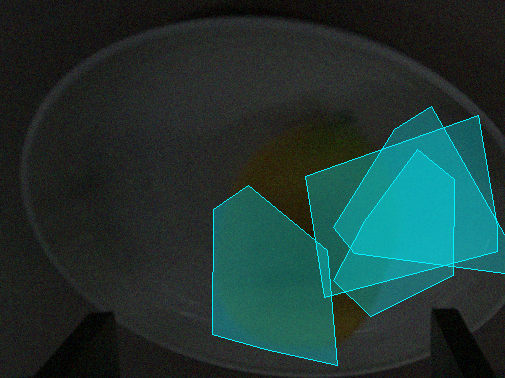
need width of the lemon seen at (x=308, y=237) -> Best guess: 6.0 cm.
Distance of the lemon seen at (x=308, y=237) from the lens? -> 17.2 cm.
